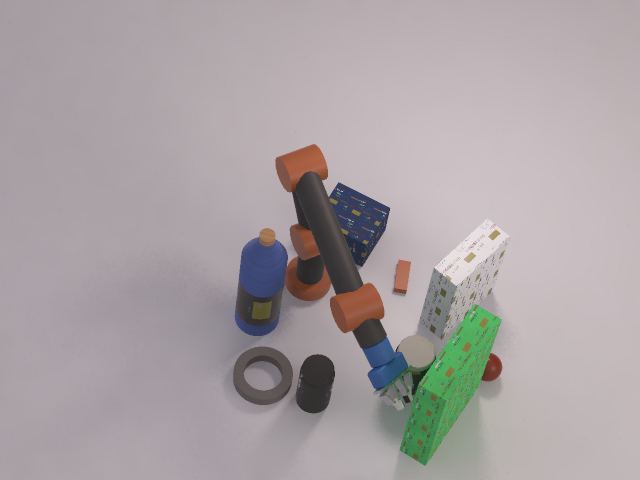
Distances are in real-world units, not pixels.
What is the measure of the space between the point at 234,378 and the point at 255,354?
0.07m

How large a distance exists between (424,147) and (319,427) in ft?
2.29

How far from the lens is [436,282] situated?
3819 millimetres

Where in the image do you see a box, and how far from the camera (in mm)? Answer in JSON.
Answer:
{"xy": [464, 278], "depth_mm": 3783}

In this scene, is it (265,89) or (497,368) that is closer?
(497,368)

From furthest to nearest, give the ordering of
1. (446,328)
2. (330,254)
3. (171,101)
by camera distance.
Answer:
1. (171,101)
2. (446,328)
3. (330,254)

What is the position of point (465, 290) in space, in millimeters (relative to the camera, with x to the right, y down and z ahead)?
(280, 97, 3842)

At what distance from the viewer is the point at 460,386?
3642 millimetres

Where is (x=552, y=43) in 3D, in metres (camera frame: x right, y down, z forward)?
(0.509, -0.430, 4.362)

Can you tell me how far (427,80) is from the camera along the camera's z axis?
4.28 m

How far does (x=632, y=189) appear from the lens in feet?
13.72

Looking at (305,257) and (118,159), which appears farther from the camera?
(118,159)

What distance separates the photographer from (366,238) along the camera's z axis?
12.984 feet

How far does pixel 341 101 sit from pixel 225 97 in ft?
0.81

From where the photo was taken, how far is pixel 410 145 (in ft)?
13.74

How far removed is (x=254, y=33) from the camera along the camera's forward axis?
430.3cm

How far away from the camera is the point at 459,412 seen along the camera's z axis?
3842 mm

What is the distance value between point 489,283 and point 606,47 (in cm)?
71.6
